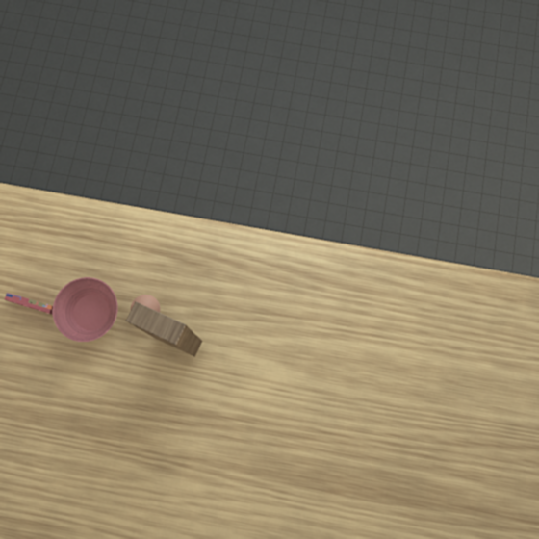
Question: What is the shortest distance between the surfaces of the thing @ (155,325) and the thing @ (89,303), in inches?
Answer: 2

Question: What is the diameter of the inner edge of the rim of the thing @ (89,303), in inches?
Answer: 4

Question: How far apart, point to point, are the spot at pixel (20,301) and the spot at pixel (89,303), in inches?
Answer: 4

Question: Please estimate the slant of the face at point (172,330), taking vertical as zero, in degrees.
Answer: 90

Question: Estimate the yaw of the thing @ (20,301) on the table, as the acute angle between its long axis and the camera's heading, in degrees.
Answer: 75

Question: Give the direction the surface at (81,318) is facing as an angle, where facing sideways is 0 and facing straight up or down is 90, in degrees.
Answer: 89

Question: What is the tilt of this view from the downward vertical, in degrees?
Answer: 12

